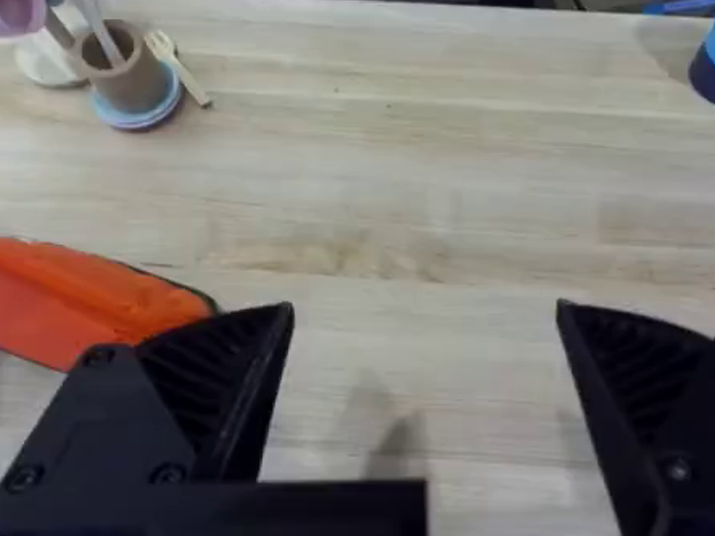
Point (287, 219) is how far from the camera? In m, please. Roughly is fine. The camera is 0.51 m from point (287, 219).
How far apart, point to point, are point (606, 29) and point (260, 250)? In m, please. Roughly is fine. approx 0.41 m
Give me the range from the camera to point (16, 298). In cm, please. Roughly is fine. That's 42 cm.
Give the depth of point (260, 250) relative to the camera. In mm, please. About 505 mm from the camera.
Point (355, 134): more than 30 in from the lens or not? No
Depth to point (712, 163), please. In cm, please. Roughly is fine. 50 cm from the camera.
